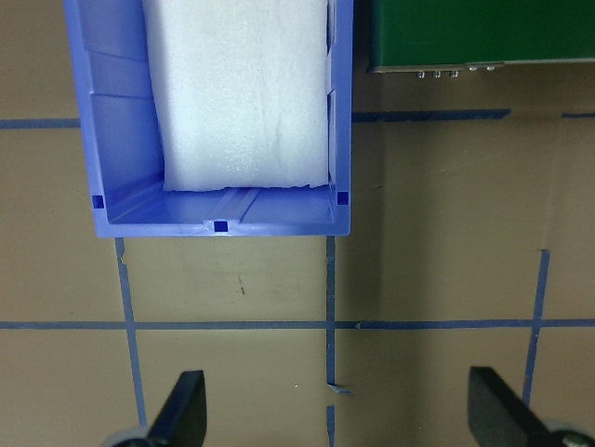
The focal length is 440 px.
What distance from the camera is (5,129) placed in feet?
1.537

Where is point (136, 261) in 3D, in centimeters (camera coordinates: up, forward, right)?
(-4.4, 51.0, -19.9)

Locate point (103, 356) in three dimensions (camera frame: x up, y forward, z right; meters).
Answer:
(-0.169, 0.551, -0.257)

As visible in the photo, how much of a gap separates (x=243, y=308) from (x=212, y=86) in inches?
10.17

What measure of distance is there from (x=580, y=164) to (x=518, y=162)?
6.7 centimetres

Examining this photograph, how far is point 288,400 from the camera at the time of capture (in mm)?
561

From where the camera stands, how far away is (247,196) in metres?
0.421

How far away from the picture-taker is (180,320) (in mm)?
531

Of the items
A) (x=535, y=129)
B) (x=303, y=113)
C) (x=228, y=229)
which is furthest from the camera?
(x=535, y=129)

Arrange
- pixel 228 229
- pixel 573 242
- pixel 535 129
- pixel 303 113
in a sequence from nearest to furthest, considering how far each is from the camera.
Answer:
pixel 228 229 < pixel 303 113 < pixel 535 129 < pixel 573 242

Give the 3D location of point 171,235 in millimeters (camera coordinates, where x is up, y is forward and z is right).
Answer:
(-9, 343, -106)

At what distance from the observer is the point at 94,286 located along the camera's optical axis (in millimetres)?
521

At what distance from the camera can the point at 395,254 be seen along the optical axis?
498 mm

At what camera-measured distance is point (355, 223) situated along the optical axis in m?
0.489

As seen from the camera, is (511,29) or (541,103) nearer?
(511,29)

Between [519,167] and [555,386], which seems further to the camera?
[555,386]

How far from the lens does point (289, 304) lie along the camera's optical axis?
1.706 feet

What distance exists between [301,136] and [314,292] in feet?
0.621

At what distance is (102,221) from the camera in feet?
1.129

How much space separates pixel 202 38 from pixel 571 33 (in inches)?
12.75

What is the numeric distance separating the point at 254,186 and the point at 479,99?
0.814 feet

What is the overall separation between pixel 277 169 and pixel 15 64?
29.6 centimetres

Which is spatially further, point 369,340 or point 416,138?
point 369,340
